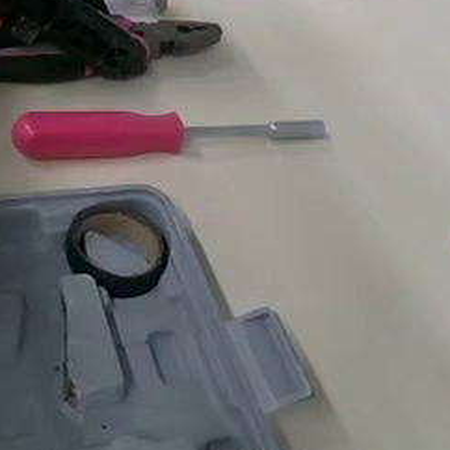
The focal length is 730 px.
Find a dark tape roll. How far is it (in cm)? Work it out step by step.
Position in the image: (118, 222)
Edges: (72, 221), (161, 276)
Size in pixels = √((161 - 72)² + (276 - 221)²) = 105 px
Real size ≈ 4.5 cm
Distance = focal length × real size / size in pixels = 730 × 4.5 / 105 = 31.3 cm
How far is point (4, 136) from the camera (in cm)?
37.1
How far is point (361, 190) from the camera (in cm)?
38.7
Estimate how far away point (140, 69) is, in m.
0.421
